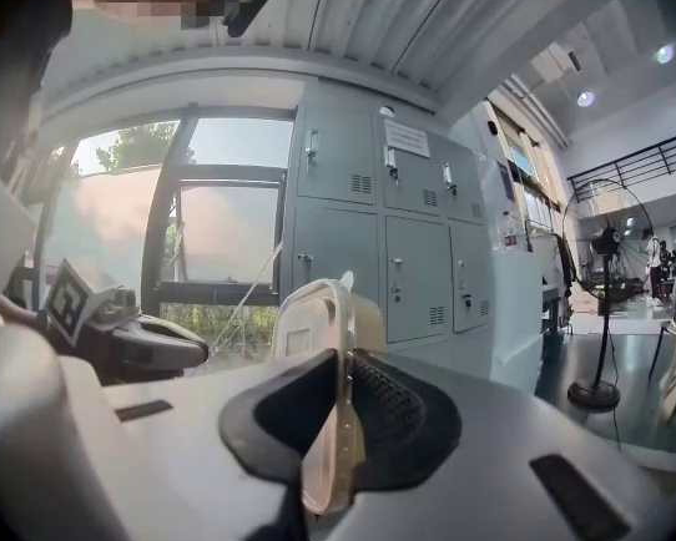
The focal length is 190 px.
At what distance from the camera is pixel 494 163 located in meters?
0.964

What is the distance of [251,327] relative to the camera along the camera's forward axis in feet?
3.979

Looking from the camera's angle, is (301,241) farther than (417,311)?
No

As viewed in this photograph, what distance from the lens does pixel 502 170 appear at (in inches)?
62.42

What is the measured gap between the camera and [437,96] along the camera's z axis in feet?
4.104

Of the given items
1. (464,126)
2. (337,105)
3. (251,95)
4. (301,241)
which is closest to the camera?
(301,241)

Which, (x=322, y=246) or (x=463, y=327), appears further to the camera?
(x=463, y=327)

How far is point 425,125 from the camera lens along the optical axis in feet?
4.318

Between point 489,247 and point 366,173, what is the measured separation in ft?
2.243

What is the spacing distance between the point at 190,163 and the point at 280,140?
0.736m

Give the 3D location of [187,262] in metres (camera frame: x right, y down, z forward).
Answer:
(-1.112, -0.046, 1.194)

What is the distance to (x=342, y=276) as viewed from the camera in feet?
1.830

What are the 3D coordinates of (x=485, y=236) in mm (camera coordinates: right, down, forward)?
(703, -156, 738)

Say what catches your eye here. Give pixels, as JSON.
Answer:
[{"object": "container", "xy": [309, 327]}]

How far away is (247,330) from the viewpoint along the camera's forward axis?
120.9 centimetres

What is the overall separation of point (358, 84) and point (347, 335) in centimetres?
189.2

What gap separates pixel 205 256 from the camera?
1228 millimetres

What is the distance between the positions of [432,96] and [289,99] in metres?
1.319
